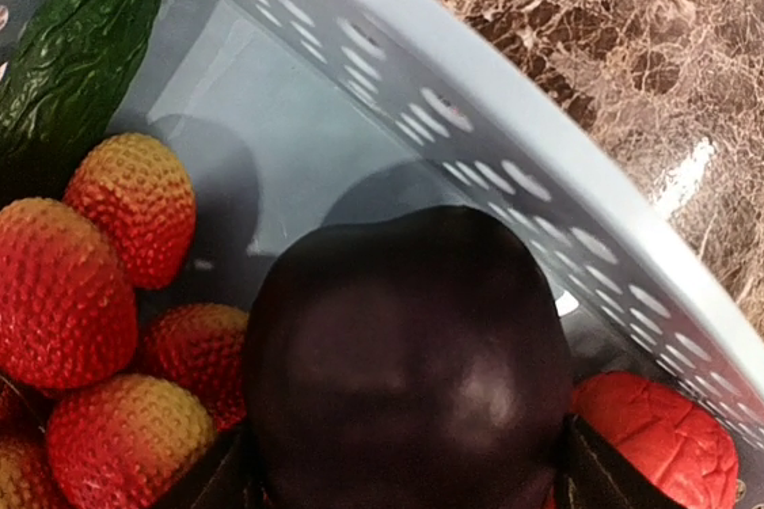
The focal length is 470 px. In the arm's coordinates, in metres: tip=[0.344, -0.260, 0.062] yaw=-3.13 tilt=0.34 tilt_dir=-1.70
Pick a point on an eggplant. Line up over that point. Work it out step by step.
Eggplant: at (407, 379)
Going straight down, the gripper lands at: (409, 444)
Error right in the picture: about -0.002 m
Error up in the picture: about 0.026 m
Picture right, in the arm's axes = (cos(yaw), sin(yaw)) = (cos(-3.13), sin(-3.13)) = (-1.000, -0.012)
Picture up, in the arm's axes = (-sin(yaw), cos(yaw)) = (0.012, -1.000)
Move = error right * picture right + error up * picture up = -0.002 * (-1.000, -0.012) + 0.026 * (0.012, -1.000) = (0.002, -0.026) m
Target = tip + move = (0.344, -0.260) + (0.002, -0.026) = (0.346, -0.286) m
Distance to move = sqrt(0.002^2 + (-0.026)^2) = 0.026 m
Lined up to begin with (within 0.02 m)? 0.026 >= 0.02, so no
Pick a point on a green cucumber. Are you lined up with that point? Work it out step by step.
Green cucumber: at (79, 53)
Going straight down, the gripper lands at: (409, 444)
Error right in the picture: about -0.073 m
Error up in the picture: about 0.088 m
Picture right, in the arm's axes = (cos(yaw), sin(yaw)) = (cos(-3.13), sin(-3.13)) = (-1.000, -0.012)
Picture up, in the arm's axes = (-sin(yaw), cos(yaw)) = (0.012, -1.000)
Move = error right * picture right + error up * picture up = -0.073 * (-1.000, -0.012) + 0.088 * (0.012, -1.000) = (0.074, -0.087) m
Target = tip + move = (0.344, -0.260) + (0.074, -0.087) = (0.418, -0.347) m
Distance to move = sqrt(0.074^2 + (-0.087)^2) = 0.114 m
Lined up (within 0.02 m)? 0.114 >= 0.02, so no
